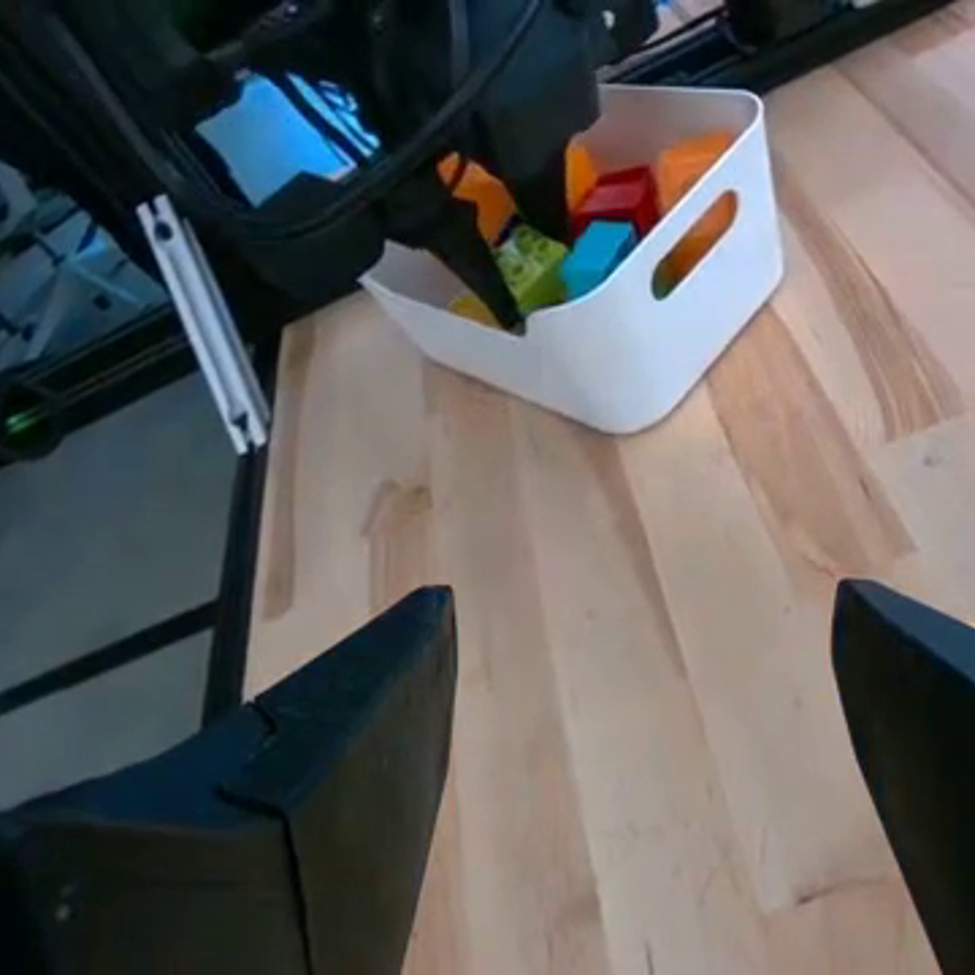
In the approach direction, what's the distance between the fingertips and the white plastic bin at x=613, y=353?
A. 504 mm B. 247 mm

B

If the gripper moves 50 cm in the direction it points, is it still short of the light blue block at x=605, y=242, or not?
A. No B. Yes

A

